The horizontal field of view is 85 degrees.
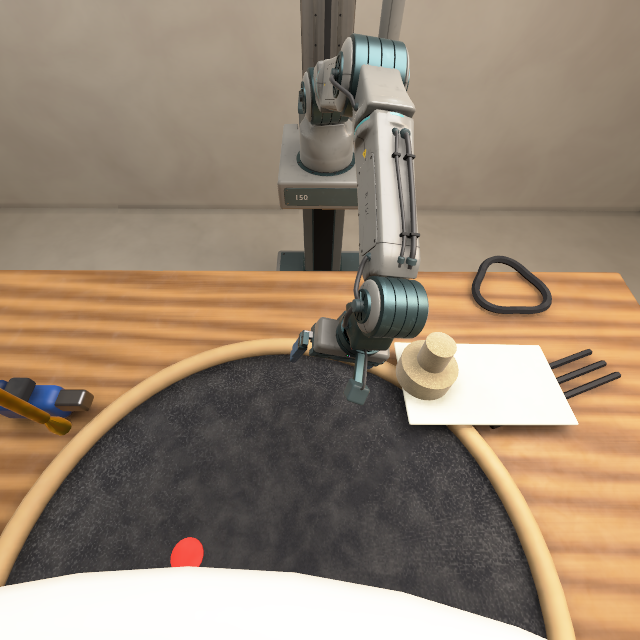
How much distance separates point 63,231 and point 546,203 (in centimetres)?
297.6

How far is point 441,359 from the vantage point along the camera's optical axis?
66.5 cm

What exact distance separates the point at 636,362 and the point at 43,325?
1.47m

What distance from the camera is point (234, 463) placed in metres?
0.70

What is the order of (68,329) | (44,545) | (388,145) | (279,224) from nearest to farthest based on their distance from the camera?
(388,145)
(44,545)
(68,329)
(279,224)

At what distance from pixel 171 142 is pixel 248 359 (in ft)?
5.25

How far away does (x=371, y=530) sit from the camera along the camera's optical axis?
63.9 centimetres

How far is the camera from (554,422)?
2.374 feet

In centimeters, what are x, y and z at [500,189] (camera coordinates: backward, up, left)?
(-211.7, 78.8, -109.1)

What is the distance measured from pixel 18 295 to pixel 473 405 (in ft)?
3.86

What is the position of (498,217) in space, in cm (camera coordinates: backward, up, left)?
(-221.1, 64.7, -112.6)

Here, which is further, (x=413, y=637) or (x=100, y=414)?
(x=100, y=414)

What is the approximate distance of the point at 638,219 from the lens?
2212 millimetres

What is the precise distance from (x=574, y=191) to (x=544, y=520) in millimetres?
2183

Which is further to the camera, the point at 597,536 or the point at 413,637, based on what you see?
the point at 597,536

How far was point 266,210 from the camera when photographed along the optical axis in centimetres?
223.0

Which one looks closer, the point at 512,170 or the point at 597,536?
the point at 597,536

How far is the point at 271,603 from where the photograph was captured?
0.18 metres

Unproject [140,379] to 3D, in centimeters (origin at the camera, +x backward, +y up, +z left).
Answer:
(-81.1, -13.8, 41.6)

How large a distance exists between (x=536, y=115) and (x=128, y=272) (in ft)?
6.59

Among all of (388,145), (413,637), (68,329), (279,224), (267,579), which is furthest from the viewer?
(279,224)

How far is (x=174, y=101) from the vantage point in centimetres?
170.1

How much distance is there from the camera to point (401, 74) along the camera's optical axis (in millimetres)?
474
